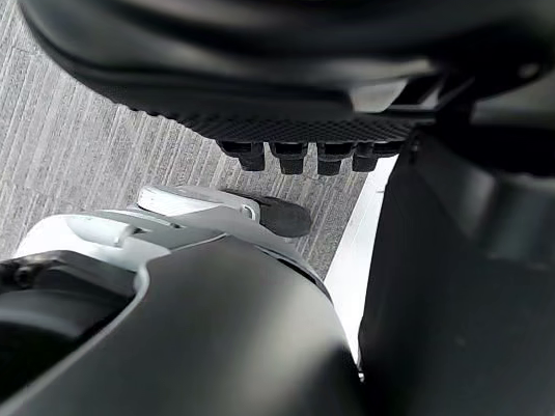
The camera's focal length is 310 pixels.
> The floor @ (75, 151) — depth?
Approximately 59.0 cm
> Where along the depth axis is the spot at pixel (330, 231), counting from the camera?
Approximately 60.3 cm
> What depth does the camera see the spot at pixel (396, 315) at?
Approximately 5.7 cm
